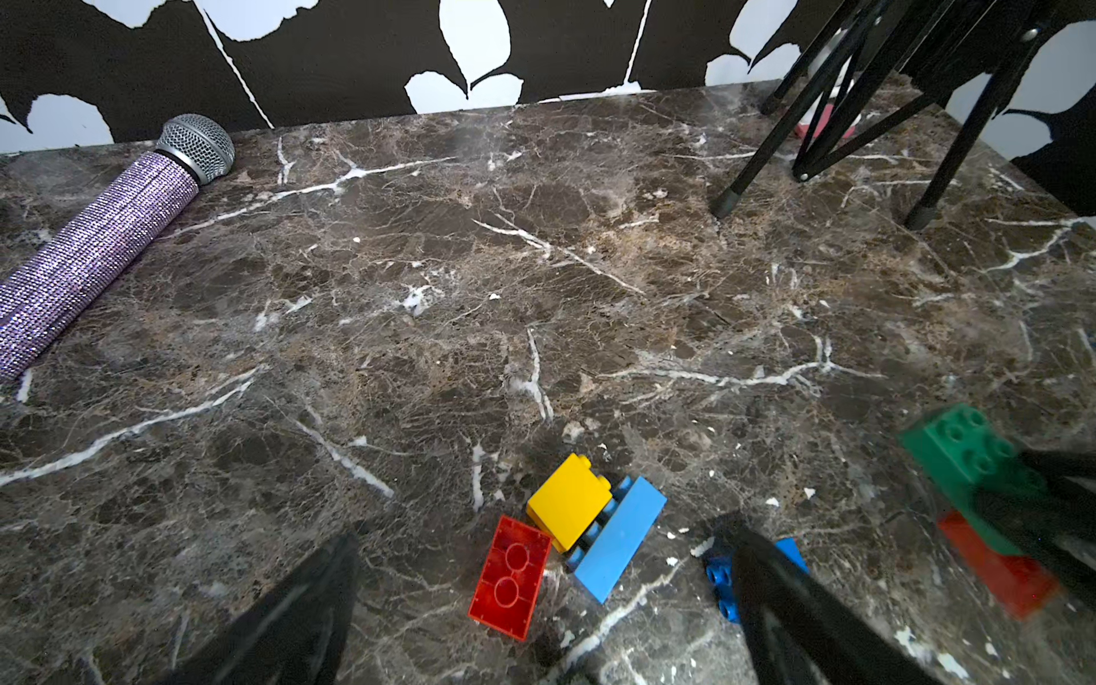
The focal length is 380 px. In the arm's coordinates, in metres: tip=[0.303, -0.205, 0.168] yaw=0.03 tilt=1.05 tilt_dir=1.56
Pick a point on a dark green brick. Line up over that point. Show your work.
Dark green brick: pixel (960, 458)
Going straight down, the gripper lands at: (520, 577)
Gap right in the image: about 0.222 m
Gap up in the image: about 0.047 m
Image right, in the arm's axes = (cos(yaw), sin(yaw)) = (cos(0.03), sin(0.03)) = (1.000, 0.030)
Image up, in the arm's axes = (-sin(yaw), cos(yaw)) = (-0.030, 1.000)
Move = gap right * image right + gap up * image up = 0.222 * (1.000, 0.030) + 0.047 * (-0.030, 1.000) = (0.221, 0.054) m
Target = tip + move = (0.303, -0.205) + (0.221, 0.054) = (0.524, -0.151) m
Length of the move = sqrt(0.221^2 + 0.054^2) = 0.228 m
Lined up before the move (within 0.02 m)? 0.228 >= 0.02, so no
